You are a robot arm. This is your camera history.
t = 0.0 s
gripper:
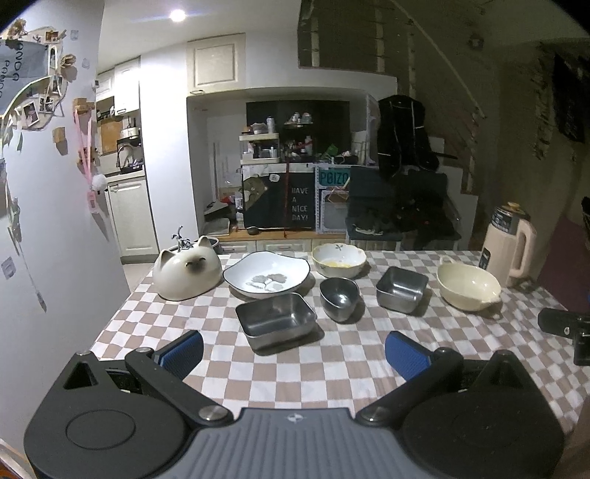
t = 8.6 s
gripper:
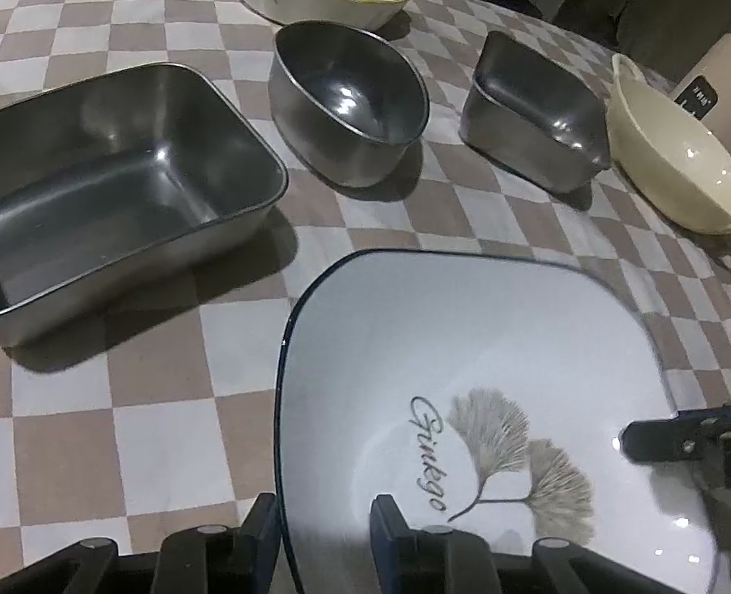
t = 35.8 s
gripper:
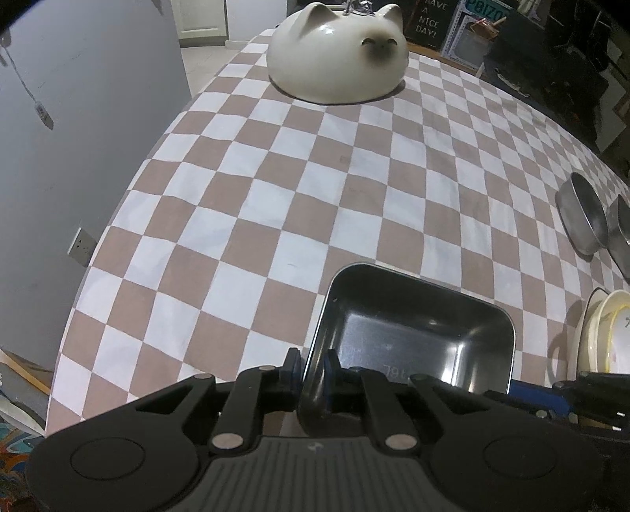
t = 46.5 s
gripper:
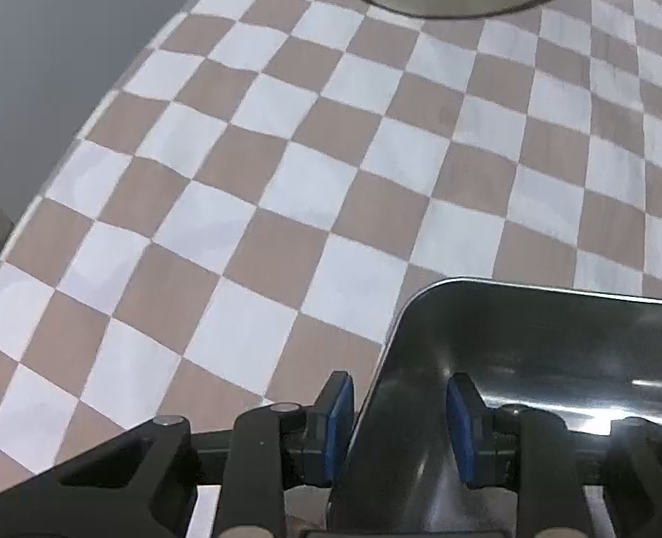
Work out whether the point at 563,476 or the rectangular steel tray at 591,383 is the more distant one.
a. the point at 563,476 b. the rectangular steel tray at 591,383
b
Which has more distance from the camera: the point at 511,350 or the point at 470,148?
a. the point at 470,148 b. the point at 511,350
a
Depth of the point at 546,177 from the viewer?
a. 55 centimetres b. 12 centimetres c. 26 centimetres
c
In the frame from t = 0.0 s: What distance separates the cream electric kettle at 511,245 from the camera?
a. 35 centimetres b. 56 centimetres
b
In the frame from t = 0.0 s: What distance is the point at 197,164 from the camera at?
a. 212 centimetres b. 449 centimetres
a
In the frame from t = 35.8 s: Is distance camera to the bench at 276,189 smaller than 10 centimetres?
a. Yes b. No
b
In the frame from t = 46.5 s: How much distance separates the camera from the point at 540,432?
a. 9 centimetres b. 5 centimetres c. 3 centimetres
a
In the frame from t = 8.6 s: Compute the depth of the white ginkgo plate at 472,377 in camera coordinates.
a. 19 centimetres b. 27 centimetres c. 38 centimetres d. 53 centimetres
a
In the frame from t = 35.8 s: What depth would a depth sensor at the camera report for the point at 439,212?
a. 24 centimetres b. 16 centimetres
a
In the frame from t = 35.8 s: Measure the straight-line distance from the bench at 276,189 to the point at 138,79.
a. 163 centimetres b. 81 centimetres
b
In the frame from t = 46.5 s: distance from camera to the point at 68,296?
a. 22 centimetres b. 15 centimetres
a
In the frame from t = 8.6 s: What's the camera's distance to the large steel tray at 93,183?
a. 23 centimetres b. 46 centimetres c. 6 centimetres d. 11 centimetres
a
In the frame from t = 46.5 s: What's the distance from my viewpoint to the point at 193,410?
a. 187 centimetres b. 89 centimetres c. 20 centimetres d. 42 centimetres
c
